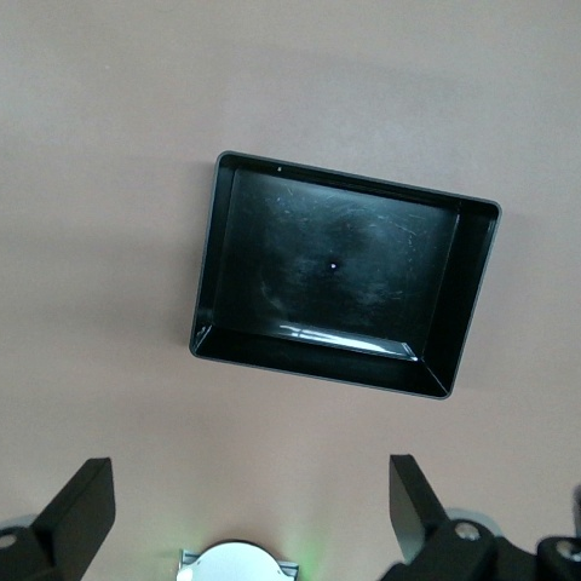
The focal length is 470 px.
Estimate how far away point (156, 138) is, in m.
0.599
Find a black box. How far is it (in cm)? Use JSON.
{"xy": [341, 272], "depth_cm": 63.4}
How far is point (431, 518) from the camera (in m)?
0.113
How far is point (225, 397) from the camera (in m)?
0.674
